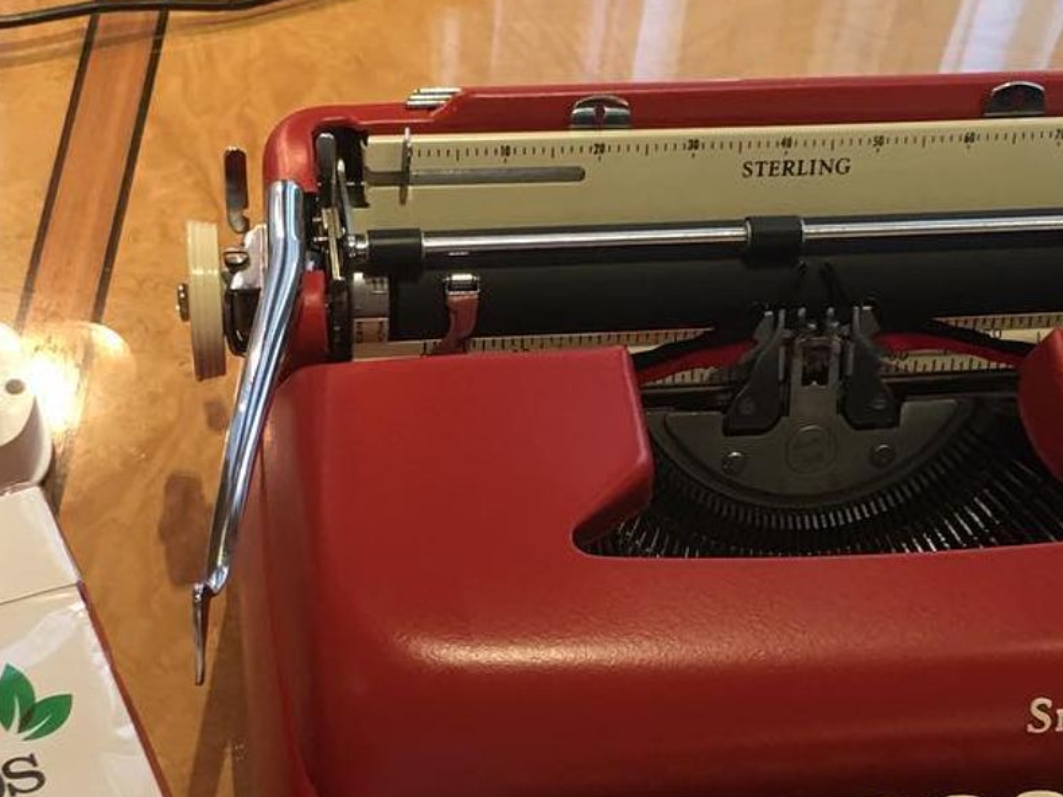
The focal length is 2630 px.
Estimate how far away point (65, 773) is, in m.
0.557
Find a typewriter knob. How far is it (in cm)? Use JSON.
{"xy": [205, 300], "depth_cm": 63.4}
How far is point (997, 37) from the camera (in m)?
0.846
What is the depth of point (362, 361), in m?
0.619
